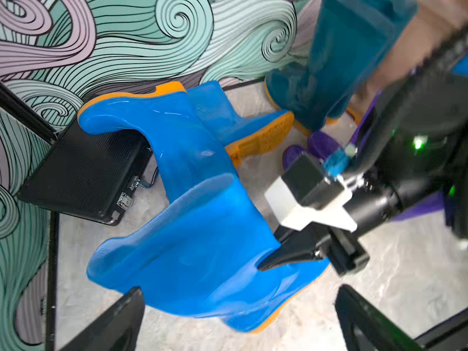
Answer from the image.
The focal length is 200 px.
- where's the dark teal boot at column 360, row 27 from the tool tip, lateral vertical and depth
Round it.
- Right by 8 in, up by 6 in and forward by 14 in
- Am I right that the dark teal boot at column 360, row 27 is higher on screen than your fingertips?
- Yes
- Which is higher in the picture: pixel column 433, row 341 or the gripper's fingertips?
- The gripper's fingertips
